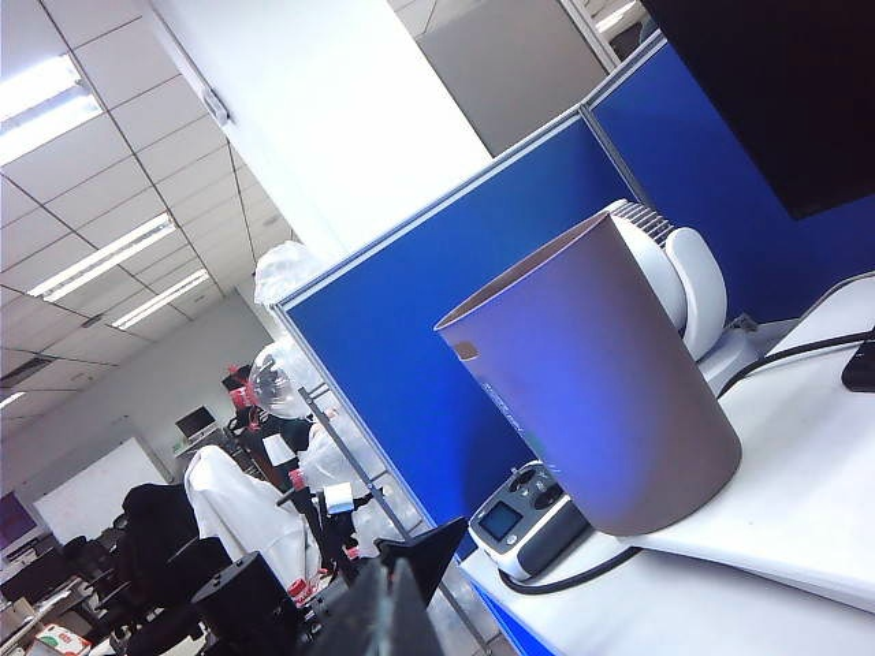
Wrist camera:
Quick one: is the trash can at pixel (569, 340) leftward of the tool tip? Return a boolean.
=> false
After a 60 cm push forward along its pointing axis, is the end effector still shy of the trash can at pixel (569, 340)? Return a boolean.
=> false
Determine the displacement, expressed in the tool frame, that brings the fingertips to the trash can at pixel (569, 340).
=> right by 10.4 cm, down by 19.7 cm, forward by 37.1 cm
